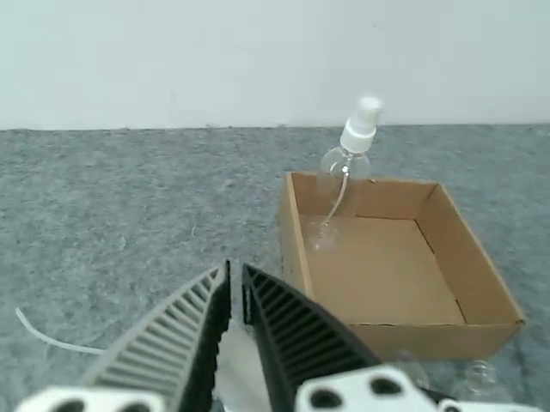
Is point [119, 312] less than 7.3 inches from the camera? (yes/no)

no

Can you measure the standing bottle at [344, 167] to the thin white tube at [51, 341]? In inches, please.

11.0 inches

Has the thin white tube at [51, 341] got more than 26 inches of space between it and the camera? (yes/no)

no

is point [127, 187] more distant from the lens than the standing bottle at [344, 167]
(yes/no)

yes

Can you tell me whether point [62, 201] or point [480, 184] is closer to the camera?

point [62, 201]

